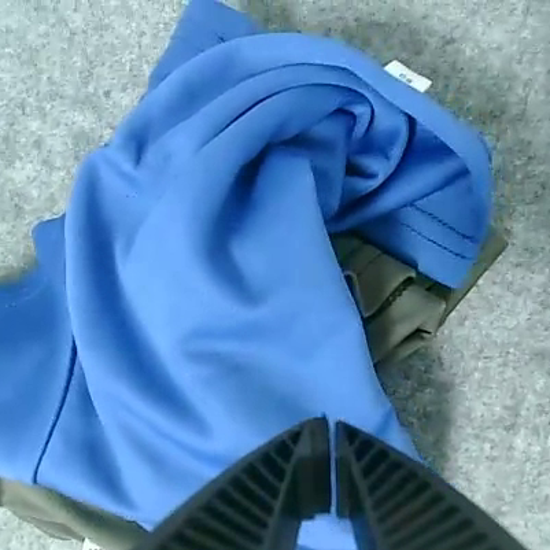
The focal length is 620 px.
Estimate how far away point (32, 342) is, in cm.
20.2
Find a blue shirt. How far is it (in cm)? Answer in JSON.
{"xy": [203, 273], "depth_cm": 15.7}
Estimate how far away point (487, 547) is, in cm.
9.1
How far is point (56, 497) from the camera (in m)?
0.218
